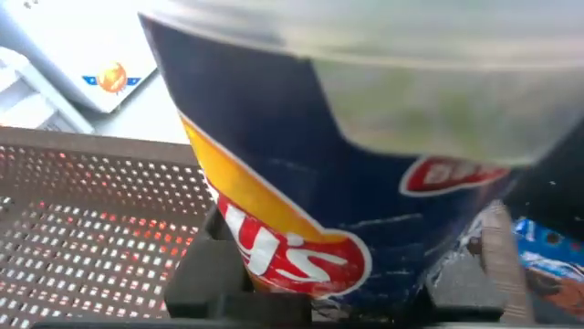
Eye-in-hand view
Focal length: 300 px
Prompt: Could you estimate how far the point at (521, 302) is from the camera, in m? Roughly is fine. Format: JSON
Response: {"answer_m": 0.16}

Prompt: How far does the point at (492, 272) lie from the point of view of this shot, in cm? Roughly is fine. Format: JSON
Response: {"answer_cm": 17}

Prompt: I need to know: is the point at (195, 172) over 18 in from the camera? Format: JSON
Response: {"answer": false}

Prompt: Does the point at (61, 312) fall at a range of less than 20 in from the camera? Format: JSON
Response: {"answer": true}

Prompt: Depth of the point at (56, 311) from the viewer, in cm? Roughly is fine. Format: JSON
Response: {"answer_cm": 26}

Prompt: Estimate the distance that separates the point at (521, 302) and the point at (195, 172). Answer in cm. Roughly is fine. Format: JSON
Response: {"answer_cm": 22}

